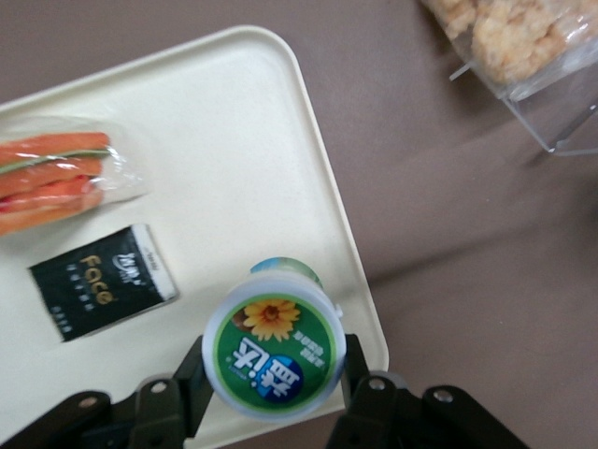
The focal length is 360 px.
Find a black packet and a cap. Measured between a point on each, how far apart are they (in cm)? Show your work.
Black packet: at (102, 281), depth ≈ 22.6 cm
Cap: at (277, 377), depth ≈ 13.4 cm
Gap in the image plane ≈ 11.9 cm
Depth gap = 22.6 - 13.4 = 9.2 cm
Straight-line distance = √(gap in the image plane² + depth gap²) = √(11.9² + 9.2²) = 15.0 cm
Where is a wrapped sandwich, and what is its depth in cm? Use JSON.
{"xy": [55, 181], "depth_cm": 21.4}
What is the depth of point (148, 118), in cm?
24.6
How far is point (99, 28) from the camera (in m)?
0.243
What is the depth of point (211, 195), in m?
0.250
